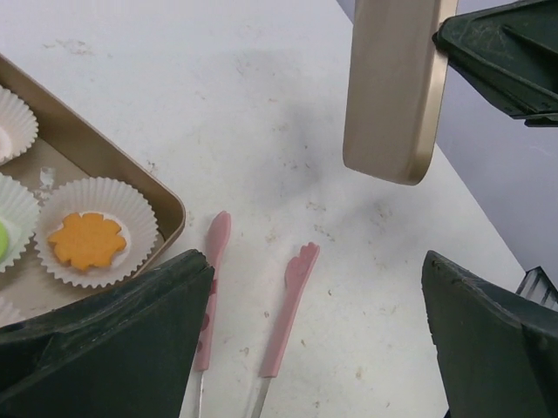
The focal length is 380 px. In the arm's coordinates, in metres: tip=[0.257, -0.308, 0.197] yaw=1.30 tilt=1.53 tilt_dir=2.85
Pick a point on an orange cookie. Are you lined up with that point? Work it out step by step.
Orange cookie: at (86, 241)
Spot straight below the gripper: (168, 359)
Error right in the picture ≈ -0.078 m
Error up in the picture ≈ 0.061 m
Picture right, in the arm's axes = (cos(yaw), sin(yaw)) = (cos(1.30), sin(1.30)) = (0.267, 0.964)
Picture up, in the arm's axes = (-sin(yaw), cos(yaw)) = (-0.964, 0.267)
Move = error right × picture right + error up × picture up = -0.078 × (0.267, 0.964) + 0.061 × (-0.964, 0.267) = (-0.080, -0.059) m
Target = tip + move = (0.257, -0.308) + (-0.080, -0.059) = (0.177, -0.367) m
Length of the move = √((-0.080)² + (-0.059)²) = 0.099 m
Lined up (within 0.02 m)? 0.099 ≥ 0.02, so no
